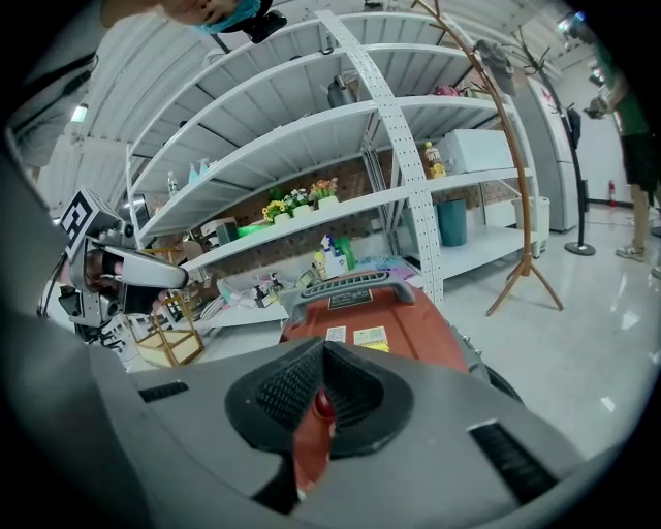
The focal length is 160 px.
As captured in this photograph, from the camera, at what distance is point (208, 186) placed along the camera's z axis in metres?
0.755

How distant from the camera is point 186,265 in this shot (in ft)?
2.576

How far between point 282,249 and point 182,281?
1.262 meters

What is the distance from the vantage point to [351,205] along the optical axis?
62.1 cm

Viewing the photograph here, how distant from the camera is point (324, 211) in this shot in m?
0.640

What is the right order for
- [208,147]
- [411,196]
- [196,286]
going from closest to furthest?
[411,196], [208,147], [196,286]

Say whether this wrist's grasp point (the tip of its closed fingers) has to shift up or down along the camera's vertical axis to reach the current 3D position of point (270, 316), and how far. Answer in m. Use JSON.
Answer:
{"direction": "down", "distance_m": 0.239}

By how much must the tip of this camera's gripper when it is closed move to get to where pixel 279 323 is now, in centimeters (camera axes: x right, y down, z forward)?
(-32.4, 35.7, 90.2)

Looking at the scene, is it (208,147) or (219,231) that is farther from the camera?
(208,147)

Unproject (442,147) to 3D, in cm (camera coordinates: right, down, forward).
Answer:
(69.2, -70.5, 68.2)

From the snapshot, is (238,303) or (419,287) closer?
(419,287)

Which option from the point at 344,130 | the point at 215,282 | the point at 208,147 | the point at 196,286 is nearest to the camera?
the point at 344,130

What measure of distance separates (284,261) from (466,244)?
55.83 inches

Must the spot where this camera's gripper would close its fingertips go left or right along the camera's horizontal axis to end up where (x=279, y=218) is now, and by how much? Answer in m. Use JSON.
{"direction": "left", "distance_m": 0.293}

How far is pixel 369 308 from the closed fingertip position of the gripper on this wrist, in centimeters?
9.2

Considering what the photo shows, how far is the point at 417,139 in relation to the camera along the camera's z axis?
951mm

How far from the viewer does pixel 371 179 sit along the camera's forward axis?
1.077 metres

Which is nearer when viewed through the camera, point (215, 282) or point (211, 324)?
point (211, 324)

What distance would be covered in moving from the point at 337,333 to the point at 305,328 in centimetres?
4.5

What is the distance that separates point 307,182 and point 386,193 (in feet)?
2.682

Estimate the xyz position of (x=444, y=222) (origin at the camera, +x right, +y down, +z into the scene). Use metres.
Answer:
(0.733, -0.260, 0.830)

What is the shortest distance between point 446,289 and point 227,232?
1273 mm

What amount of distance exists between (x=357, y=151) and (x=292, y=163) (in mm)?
498

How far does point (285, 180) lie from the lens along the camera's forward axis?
45.35 inches

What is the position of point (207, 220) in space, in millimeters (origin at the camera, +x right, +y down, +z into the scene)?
(-1207, -437, 1310)

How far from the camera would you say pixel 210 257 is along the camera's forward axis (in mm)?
749

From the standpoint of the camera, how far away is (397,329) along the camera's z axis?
142mm
